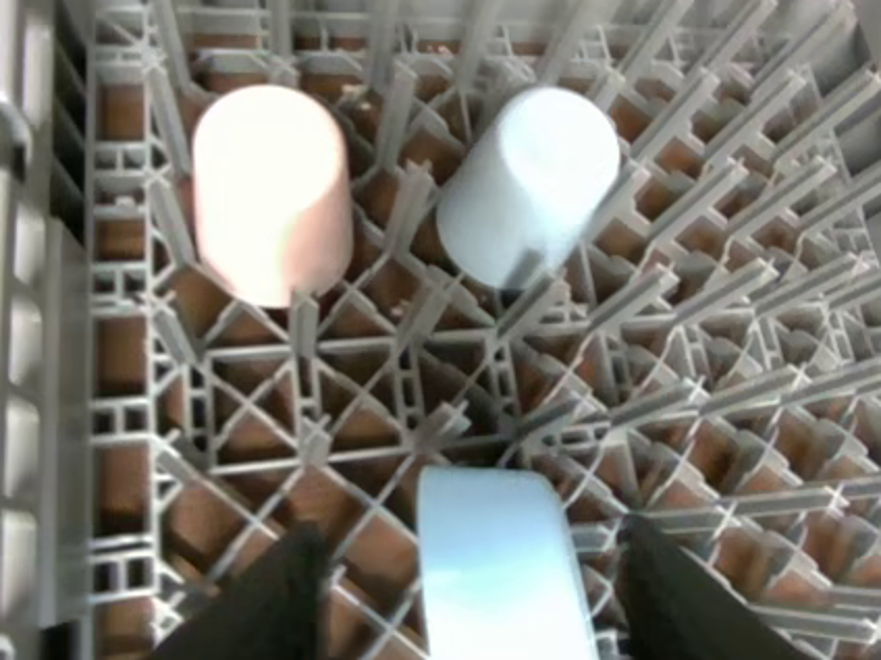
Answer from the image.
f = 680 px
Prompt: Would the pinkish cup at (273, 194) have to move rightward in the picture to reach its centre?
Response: yes

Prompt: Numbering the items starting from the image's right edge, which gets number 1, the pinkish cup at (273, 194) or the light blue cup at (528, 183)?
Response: the light blue cup

